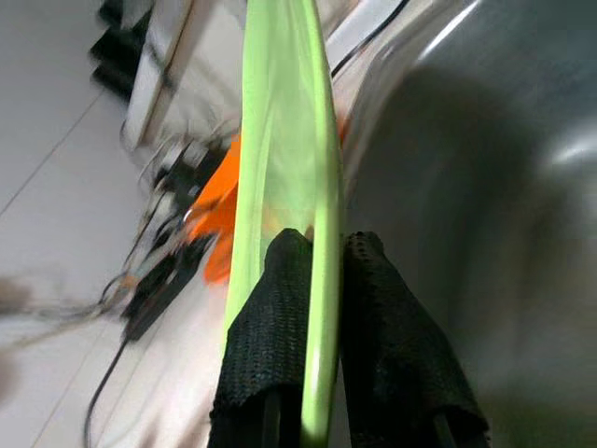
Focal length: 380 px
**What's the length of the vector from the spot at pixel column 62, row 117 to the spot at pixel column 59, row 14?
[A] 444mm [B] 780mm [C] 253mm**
C

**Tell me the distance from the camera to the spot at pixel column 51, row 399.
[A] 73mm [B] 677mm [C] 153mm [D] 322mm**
B

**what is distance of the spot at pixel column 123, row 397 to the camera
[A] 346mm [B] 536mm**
B

